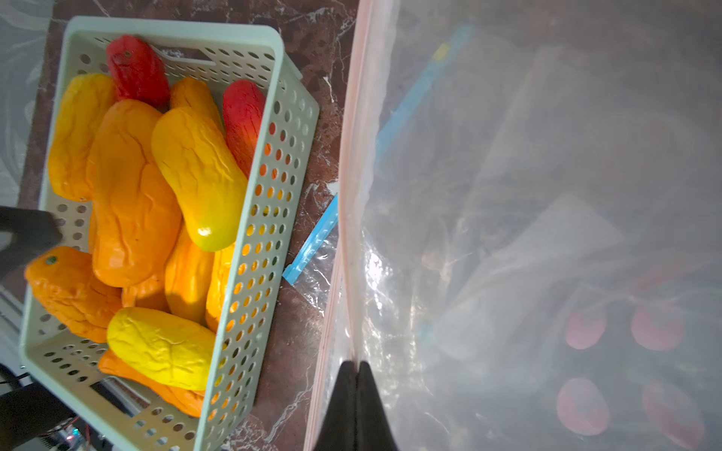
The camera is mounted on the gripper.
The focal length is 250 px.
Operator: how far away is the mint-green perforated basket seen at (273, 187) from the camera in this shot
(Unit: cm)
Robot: 20.9 cm
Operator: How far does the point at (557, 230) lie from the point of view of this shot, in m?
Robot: 0.186 m
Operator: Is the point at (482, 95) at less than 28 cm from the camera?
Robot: yes
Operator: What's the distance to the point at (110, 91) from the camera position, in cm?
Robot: 25.1 cm
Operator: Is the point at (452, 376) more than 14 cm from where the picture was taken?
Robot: yes
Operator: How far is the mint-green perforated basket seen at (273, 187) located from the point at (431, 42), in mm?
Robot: 178 mm
